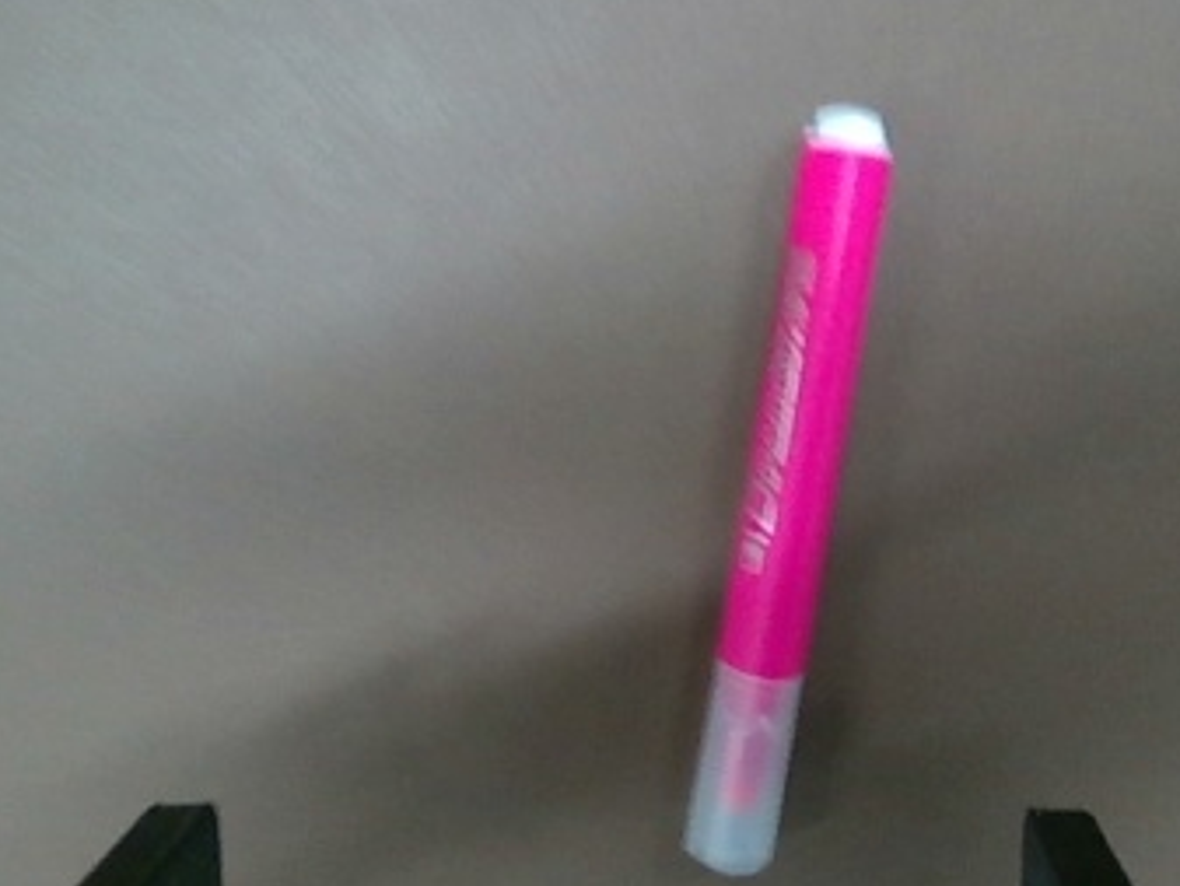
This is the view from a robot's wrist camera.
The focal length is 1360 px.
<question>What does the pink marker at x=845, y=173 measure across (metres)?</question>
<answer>0.015 m.</answer>
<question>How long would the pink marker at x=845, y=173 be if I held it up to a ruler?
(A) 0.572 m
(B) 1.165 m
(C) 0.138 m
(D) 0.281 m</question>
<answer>(C)</answer>
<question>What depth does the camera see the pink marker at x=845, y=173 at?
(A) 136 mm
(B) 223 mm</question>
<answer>(B)</answer>
